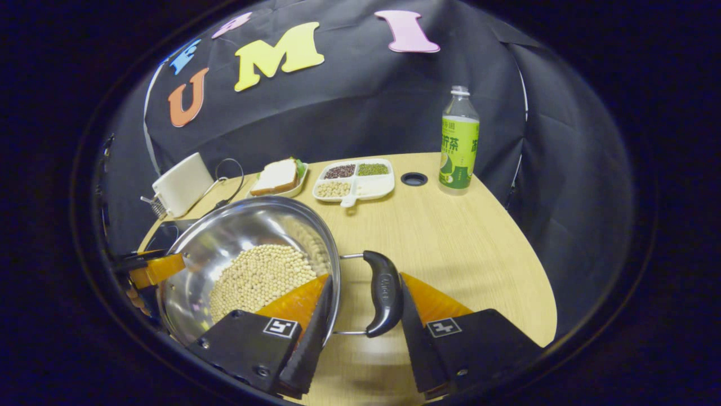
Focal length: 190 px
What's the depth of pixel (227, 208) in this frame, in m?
Roughly 0.226 m
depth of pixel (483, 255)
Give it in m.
Roughly 0.191 m
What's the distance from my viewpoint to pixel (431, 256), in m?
Roughly 0.210 m
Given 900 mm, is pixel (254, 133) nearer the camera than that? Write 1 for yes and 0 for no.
1
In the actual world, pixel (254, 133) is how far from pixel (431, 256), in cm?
Roughly 70.6 cm
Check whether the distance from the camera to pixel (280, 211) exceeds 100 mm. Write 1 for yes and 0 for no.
1
